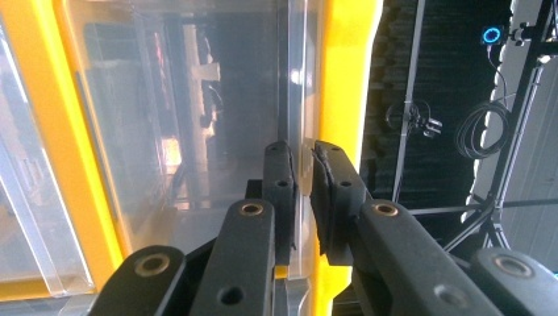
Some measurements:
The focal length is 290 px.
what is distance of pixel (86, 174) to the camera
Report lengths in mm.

105

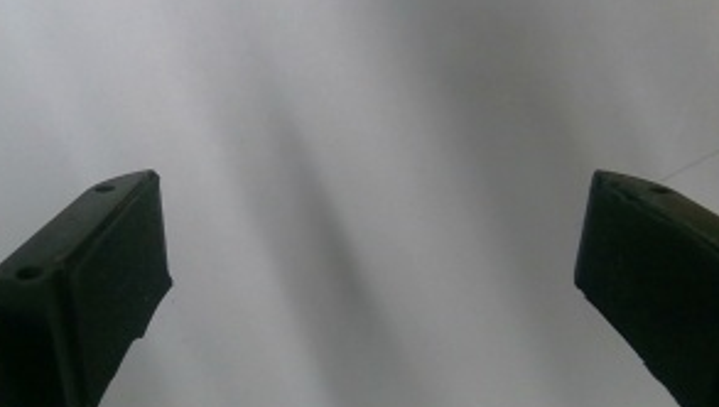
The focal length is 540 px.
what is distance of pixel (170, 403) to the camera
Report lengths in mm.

177

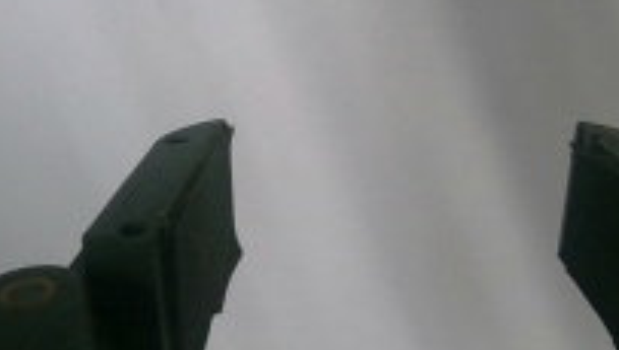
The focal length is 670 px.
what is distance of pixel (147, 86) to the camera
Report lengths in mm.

217

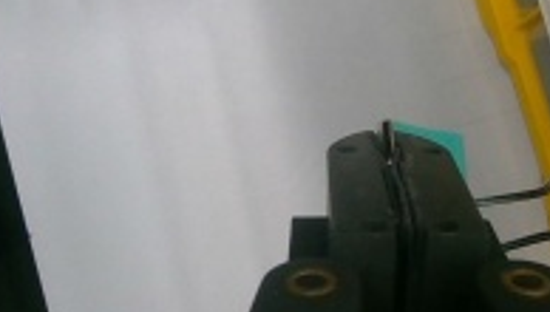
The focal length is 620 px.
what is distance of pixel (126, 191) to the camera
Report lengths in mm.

389

